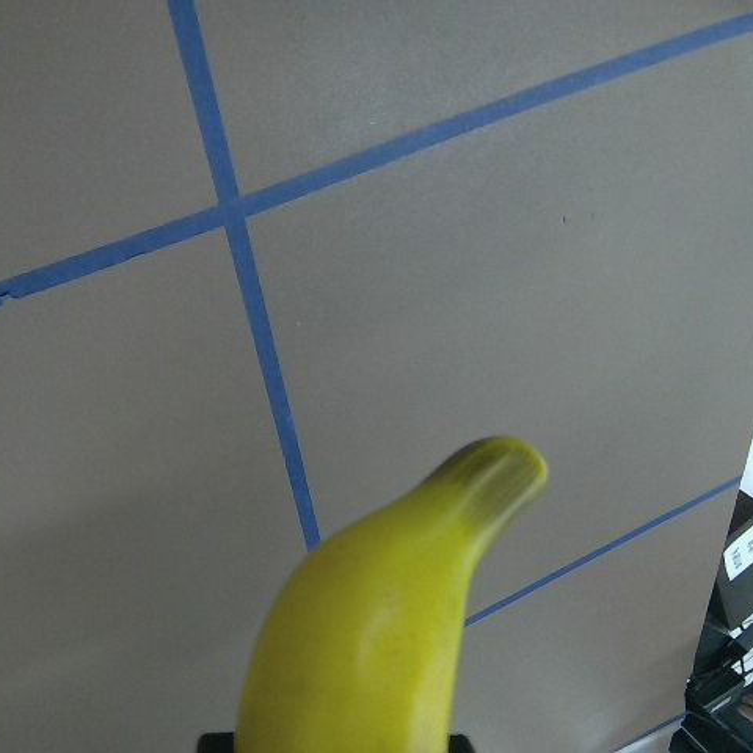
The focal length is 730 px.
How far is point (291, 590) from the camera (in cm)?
15.9
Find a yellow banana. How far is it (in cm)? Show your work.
Pixel: (356, 650)
Edges: (299, 566), (463, 627)
Span in the image = √((463 - 299)² + (627 - 566)²) = 175 px
Real span ≈ 3.7 cm
Distance = focal length · real span / span in the image = 730 · 3.7 / 175 = 15.4 cm
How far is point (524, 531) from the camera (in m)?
0.55
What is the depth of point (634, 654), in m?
0.74
